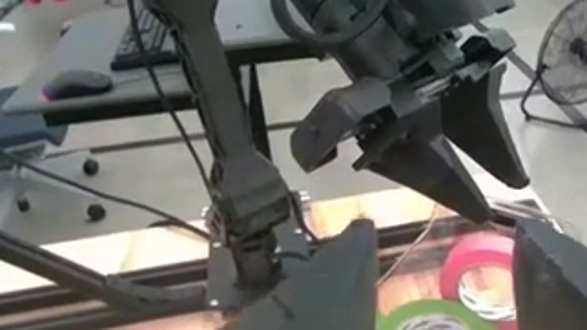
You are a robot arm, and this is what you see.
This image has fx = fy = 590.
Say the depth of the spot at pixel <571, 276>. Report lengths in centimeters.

7.6 centimeters

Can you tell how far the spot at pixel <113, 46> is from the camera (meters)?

1.356 meters

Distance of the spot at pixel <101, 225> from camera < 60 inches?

No

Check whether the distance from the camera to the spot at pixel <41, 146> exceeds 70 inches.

Yes

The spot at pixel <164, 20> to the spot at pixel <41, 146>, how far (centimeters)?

179.5 centimeters

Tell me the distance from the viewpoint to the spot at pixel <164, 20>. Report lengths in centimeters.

61.5 centimeters

